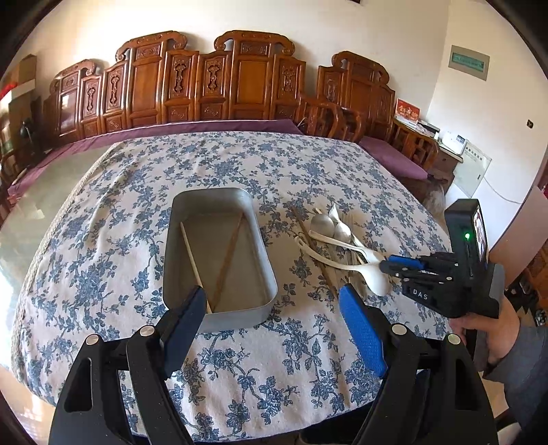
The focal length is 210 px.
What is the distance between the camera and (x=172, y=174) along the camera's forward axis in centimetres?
44.6

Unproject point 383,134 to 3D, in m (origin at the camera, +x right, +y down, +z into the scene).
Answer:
(0.902, -0.816, 1.429)

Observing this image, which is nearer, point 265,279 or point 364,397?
point 364,397

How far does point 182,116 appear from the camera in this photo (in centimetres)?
111.4

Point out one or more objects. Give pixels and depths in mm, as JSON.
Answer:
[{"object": "grey metal tray", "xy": [271, 274], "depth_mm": 234}, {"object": "side table", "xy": [445, 164], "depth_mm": 1216}]

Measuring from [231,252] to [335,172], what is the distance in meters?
0.397

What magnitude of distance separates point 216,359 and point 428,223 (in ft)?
1.894

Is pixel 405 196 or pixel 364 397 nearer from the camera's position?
pixel 364 397

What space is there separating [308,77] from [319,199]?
1265 millimetres

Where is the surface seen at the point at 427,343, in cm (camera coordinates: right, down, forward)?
(6.5, 4.7, 6.2)

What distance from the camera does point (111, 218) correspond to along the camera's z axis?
321 mm

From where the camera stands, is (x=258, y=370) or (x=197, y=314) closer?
(x=197, y=314)

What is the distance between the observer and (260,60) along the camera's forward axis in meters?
1.019

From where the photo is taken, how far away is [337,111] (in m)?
0.796

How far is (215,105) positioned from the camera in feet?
3.706

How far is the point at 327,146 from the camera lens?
2.348 feet

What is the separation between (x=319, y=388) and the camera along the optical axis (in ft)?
0.607

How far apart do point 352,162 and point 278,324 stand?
58.5cm
